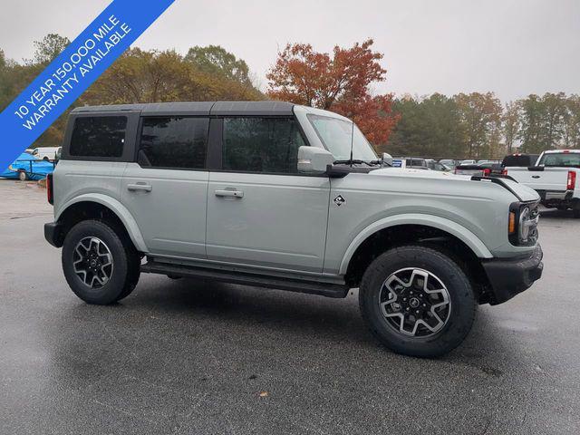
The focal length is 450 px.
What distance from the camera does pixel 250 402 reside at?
2.88 m

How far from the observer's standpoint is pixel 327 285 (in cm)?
386

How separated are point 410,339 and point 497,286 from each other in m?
0.78

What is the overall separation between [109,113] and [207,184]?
1.47 m

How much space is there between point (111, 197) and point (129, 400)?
92.5 inches

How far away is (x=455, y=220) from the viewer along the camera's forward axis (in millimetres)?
3453

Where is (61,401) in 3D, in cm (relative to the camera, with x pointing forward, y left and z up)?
(286, 145, -117)

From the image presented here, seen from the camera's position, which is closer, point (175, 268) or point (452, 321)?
point (452, 321)

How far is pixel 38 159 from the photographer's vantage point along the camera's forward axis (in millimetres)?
22703

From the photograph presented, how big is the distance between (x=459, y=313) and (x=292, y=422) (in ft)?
5.11

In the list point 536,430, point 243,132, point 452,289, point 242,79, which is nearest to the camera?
point 536,430

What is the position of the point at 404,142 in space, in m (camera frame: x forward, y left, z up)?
(58.97, -14.98, 9.77)

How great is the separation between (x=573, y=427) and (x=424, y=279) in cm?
130

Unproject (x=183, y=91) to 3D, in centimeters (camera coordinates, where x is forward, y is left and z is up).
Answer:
(2442, 576, 684)

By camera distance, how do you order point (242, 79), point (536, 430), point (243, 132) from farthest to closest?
point (242, 79) > point (243, 132) > point (536, 430)

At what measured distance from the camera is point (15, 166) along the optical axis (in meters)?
21.9

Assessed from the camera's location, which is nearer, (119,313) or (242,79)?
(119,313)

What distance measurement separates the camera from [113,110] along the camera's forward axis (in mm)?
4746

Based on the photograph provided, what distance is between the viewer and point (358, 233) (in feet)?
12.2

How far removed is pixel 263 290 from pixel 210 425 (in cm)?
287

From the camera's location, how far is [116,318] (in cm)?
438

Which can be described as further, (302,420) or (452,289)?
(452,289)

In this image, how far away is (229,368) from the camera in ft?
11.0
